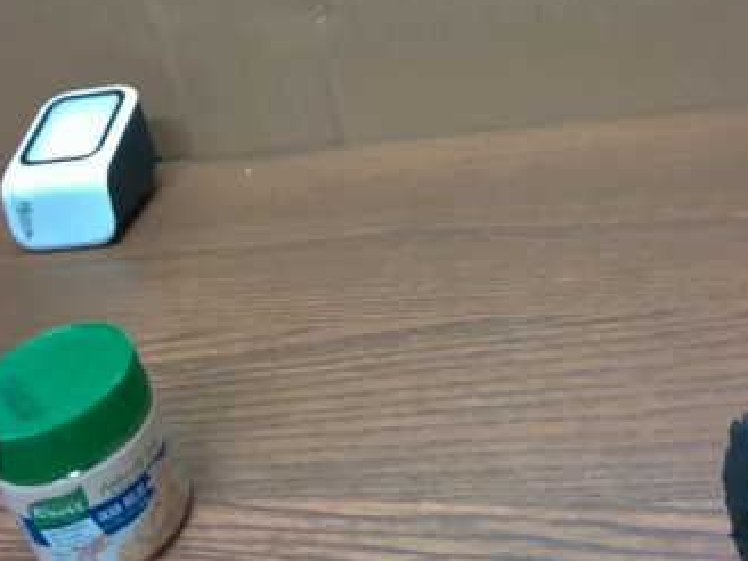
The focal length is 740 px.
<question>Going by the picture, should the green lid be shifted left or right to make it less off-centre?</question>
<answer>right</answer>
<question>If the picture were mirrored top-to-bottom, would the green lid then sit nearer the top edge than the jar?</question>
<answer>no</answer>
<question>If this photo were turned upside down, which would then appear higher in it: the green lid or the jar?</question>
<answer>the jar</answer>
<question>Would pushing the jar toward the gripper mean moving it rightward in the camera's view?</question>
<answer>yes</answer>
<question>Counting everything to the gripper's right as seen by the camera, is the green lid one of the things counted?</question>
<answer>no</answer>
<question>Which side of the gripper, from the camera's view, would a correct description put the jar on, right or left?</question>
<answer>left</answer>
